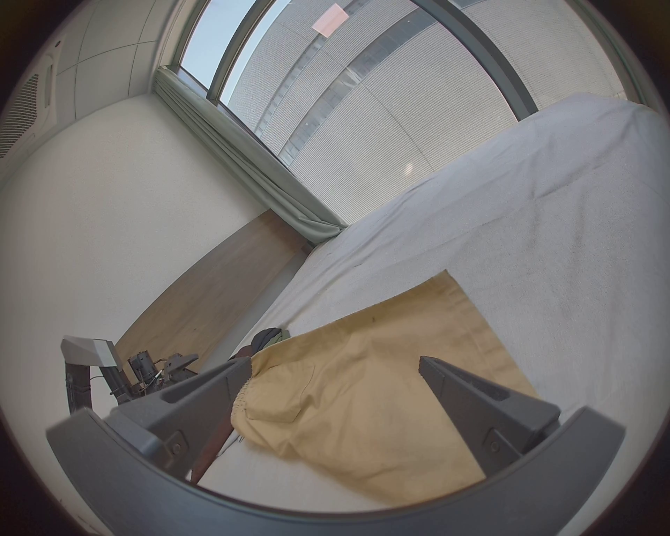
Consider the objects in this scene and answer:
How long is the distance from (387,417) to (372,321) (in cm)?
15.2

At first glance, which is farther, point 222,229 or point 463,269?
point 222,229

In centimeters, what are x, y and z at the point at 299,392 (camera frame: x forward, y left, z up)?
(24.3, 5.3, -19.2)

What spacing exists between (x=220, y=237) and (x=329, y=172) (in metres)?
0.810

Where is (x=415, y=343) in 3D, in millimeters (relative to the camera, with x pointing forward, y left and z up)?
(201, -100, -92)

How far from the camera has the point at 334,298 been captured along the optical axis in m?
0.485

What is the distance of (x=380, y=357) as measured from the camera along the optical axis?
221 mm

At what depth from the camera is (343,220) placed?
48.97 inches

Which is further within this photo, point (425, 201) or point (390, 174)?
point (390, 174)

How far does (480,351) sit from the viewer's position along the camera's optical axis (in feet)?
0.445

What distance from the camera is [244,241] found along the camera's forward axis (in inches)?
41.93

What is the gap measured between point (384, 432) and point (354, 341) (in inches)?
6.24

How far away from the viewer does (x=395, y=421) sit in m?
0.133

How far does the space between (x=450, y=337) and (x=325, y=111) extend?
1.229m

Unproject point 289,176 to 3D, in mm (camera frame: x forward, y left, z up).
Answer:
(1064, 284, 587)

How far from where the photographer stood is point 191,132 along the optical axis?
100.1 cm

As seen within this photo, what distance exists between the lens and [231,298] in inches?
35.53

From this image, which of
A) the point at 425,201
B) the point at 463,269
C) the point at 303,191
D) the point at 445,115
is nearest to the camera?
the point at 463,269

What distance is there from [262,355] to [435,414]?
13.61 inches

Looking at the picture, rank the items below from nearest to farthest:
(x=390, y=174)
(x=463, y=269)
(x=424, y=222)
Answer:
(x=463, y=269)
(x=424, y=222)
(x=390, y=174)

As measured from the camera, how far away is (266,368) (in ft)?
1.161

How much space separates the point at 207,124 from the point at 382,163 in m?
1.291

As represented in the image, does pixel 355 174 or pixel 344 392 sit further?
pixel 355 174
